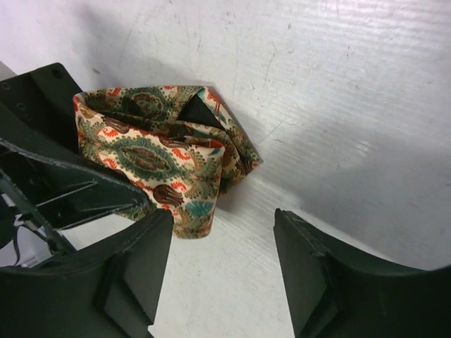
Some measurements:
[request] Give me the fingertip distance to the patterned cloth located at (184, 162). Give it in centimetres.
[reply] 2.9
